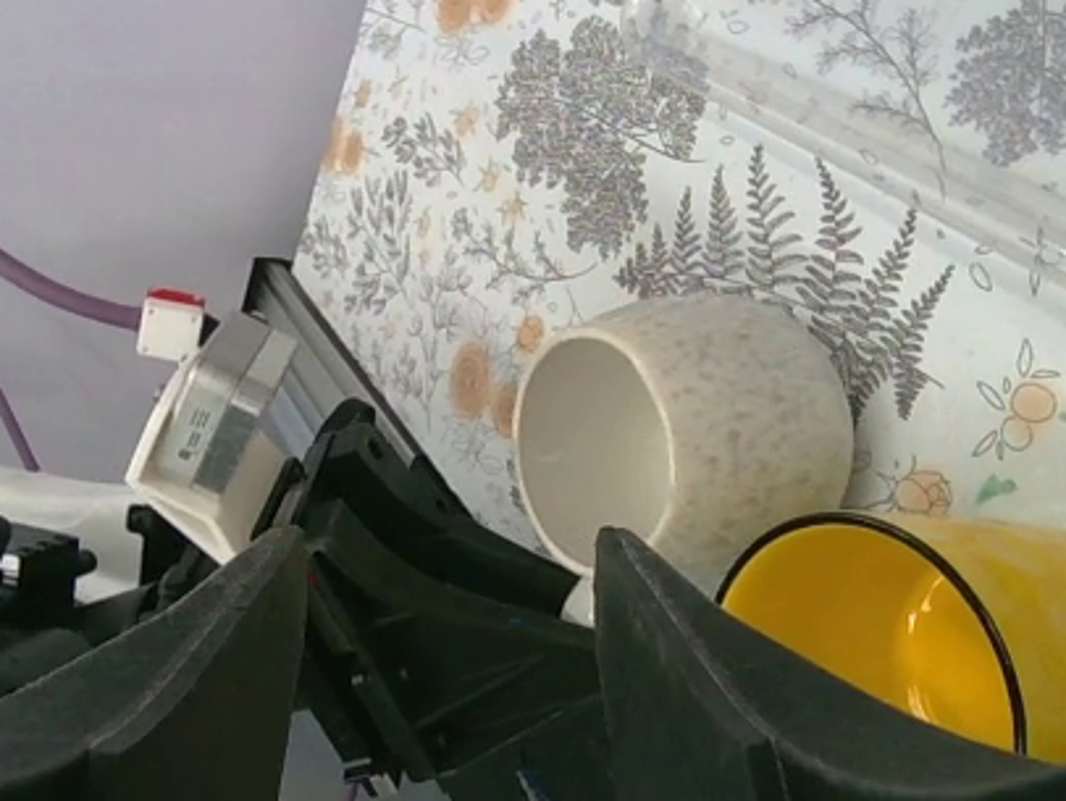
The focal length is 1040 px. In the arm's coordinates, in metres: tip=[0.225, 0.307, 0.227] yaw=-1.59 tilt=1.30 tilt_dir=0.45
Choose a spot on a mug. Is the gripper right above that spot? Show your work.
Mug: pixel (694, 416)
Spot straight below the gripper: (1007, 557)
Error right in the image ≈ -0.083 m
Error up in the image ≈ 0.040 m
Image right, in the arm's axes = (cos(yaw), sin(yaw)) = (cos(-1.59), sin(-1.59)) = (-0.019, -1.000)
Image up, in the arm's axes = (-sin(yaw), cos(yaw)) = (1.000, -0.019)
Move = error right × image right + error up × image up = -0.083 × (-0.019, -1.000) + 0.040 × (1.000, -0.019) = (0.042, 0.082) m
Goal = tip + move = (0.225, 0.307) + (0.042, 0.082) = (0.267, 0.389) m
Length of the move = √(0.042² + 0.082²) = 0.092 m
Lined up (within 0.02 m)? 0.092 ≥ 0.02, so no
